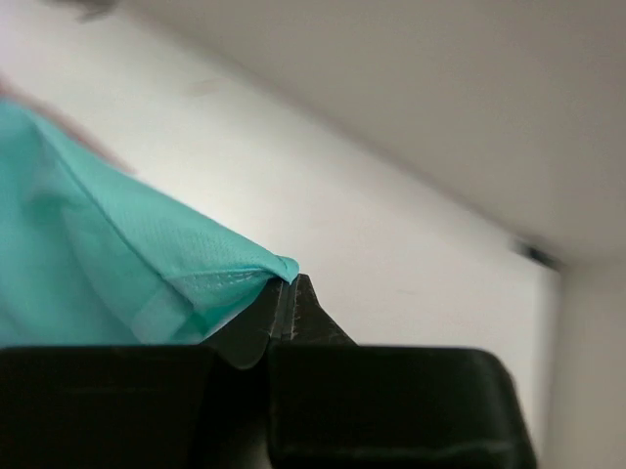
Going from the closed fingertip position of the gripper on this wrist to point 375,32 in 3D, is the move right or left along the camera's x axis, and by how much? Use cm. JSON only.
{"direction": "right", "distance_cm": 8.9}

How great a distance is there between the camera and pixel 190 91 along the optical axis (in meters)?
0.552

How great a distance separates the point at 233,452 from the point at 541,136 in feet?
2.055

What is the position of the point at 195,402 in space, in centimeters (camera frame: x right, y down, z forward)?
(-1.1, 1.6, 3.7)

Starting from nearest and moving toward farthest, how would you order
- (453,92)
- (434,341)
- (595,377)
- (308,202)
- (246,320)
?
(246,320), (453,92), (308,202), (434,341), (595,377)

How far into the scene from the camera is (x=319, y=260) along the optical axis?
0.606 m

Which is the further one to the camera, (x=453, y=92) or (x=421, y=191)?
(x=421, y=191)

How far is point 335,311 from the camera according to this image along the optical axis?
60.5cm

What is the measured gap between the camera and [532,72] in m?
0.451

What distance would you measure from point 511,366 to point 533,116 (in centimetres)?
50.9

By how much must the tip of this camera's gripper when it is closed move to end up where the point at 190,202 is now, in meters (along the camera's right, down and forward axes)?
(-0.154, -0.066, 0.380)

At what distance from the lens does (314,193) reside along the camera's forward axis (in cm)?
62.2

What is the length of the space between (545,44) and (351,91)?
0.249 metres

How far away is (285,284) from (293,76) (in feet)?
1.702

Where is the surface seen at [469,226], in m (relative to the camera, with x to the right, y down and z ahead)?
(0.335, -0.025, 0.779)

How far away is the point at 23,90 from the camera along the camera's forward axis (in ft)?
1.503

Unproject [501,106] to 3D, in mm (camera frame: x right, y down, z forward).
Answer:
(264, -179, 514)

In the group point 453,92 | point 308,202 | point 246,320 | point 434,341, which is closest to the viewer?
point 246,320

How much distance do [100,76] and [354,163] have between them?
402 mm

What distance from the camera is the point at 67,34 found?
49.0cm

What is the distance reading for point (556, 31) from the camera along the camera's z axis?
1.301 feet

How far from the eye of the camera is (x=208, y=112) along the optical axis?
1.841 feet

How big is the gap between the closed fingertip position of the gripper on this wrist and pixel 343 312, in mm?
479

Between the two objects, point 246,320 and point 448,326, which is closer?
point 246,320

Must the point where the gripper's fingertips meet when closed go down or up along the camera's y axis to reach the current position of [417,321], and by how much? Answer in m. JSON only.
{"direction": "down", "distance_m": 0.131}

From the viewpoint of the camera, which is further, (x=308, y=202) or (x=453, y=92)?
(x=308, y=202)

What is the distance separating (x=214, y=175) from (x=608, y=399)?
2.793 feet
